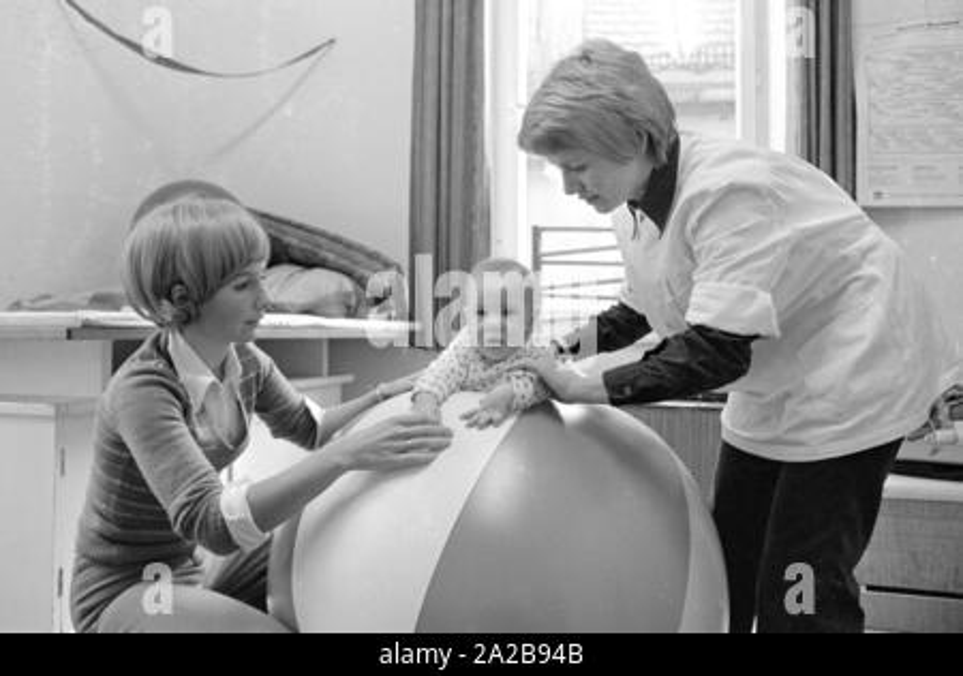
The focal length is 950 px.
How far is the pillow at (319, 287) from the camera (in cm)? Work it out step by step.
Edge pixels: (264, 286), (362, 295)
True span ≈ 28.2 cm
Span in the image = √((362 − 264)² + (295 − 286)²) = 98 px
Distance from the camera = focal length × true span ÷ span in the image = 950 × 28.2 ÷ 98 = 273.4 cm
